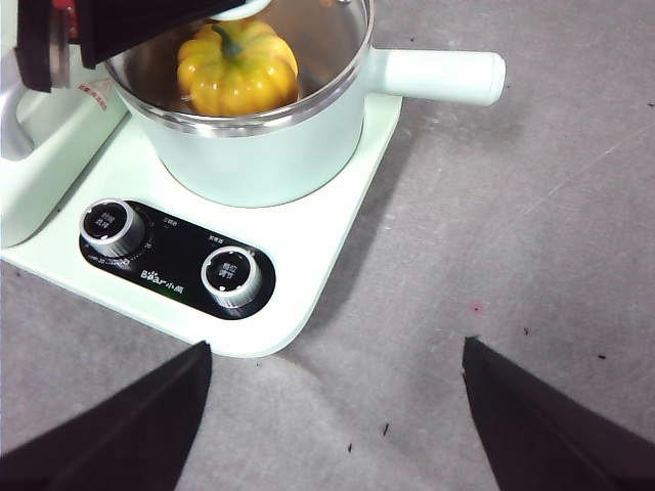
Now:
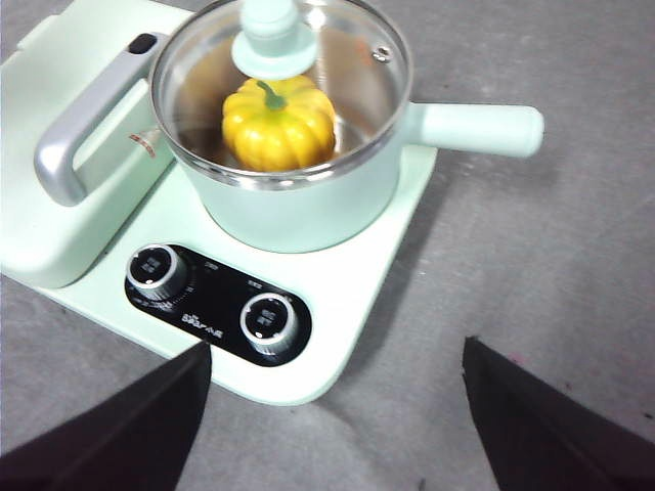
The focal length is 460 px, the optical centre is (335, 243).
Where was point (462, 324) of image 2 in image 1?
[426, 276]
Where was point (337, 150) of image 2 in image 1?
[298, 99]
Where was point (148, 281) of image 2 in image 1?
[103, 237]
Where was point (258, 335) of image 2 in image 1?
[220, 288]
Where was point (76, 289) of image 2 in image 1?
[28, 249]
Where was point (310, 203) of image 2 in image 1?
[269, 151]
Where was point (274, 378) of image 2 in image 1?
[238, 331]
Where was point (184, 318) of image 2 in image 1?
[143, 275]
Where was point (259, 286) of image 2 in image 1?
[220, 241]
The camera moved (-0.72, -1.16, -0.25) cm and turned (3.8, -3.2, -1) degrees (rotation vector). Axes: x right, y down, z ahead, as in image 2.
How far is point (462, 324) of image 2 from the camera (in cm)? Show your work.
In image 1: (426, 276)
Lens distortion: small
Without the rotation = (426, 276) rotated by (-3.8, 3.2, 1) degrees = (453, 309)
Shift in y = 309 - 324 = -15 px
Pixels from centre = 309 - 243 = 66 px
Depth = (focal length * move down - pixels from centre * move ahead) / shift = (460 * (-1.16) - 66 * (-0.25)) / (-15) = (-533.6 - (-16.5)) / (-15) = -517.1 / (-15) = 34.5 cm
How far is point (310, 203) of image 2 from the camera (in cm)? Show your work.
In image 1: (269, 151)
Lens distortion: small
Without the rotation = (269, 151) rotated by (-3.8, 3.2, 1) degrees = (297, 182)
Shift in y = 182 - 203 = -21 px
Pixels from centre = 182 - 243 = -61 px
Depth = (focal length * move down - pixels from centre * move ahead) / shift = (460 * (-1.16) - (-61) * (-0.25)) / (-21) = (-533.6 - 15.25) / (-21) = -548.85 / (-21) = 26.1 cm
